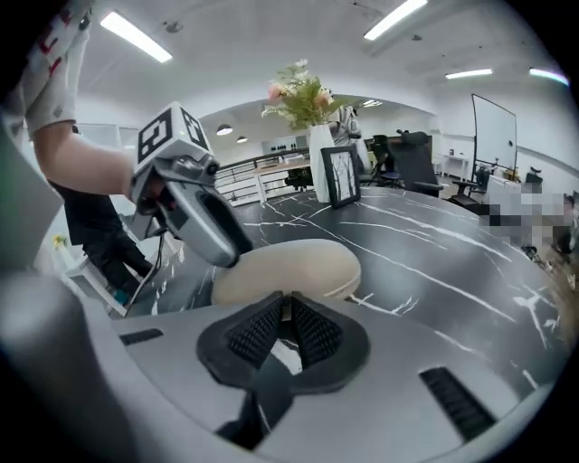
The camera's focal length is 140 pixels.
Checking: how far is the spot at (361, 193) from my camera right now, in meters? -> 0.419 m
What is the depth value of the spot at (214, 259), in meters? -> 0.106 m
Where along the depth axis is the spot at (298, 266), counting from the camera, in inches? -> 4.7 in
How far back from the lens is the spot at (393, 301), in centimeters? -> 11.5 cm
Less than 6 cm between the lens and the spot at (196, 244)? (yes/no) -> no
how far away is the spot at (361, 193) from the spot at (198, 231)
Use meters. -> 0.463 m
